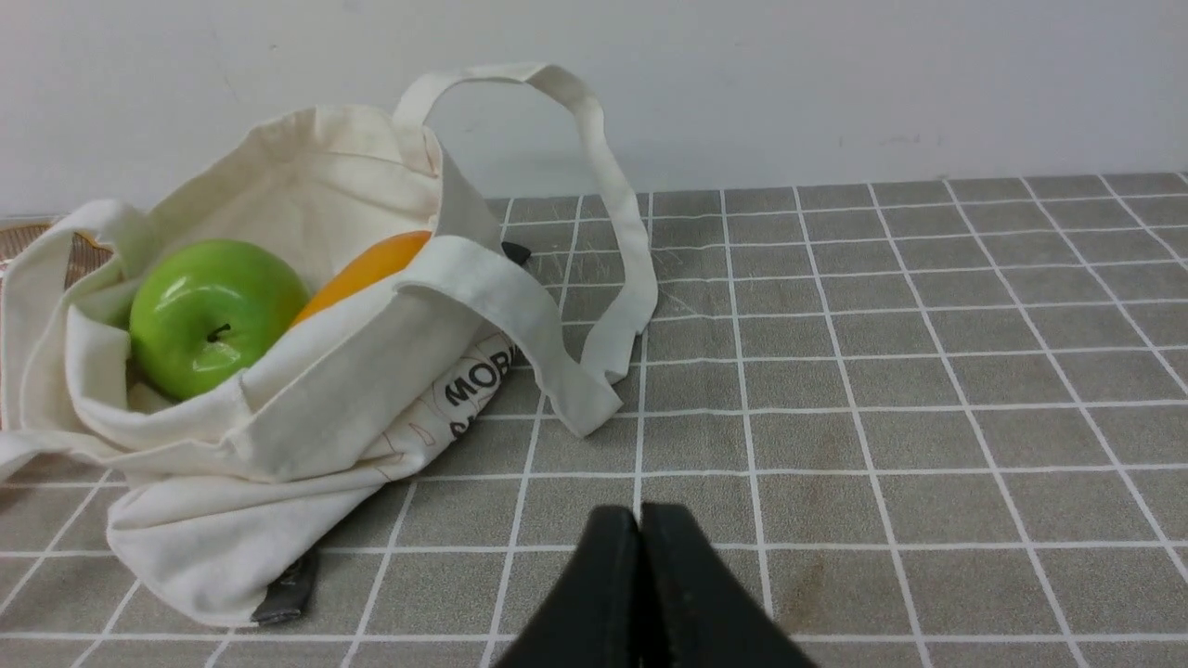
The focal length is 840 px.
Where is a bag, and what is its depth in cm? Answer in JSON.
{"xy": [305, 409], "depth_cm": 32.0}
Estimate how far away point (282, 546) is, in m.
0.31
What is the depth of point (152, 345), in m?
0.37
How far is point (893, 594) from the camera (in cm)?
29.4
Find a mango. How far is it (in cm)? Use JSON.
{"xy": [367, 270], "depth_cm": 37.7}
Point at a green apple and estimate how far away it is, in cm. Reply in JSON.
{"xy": [211, 316], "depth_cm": 37.5}
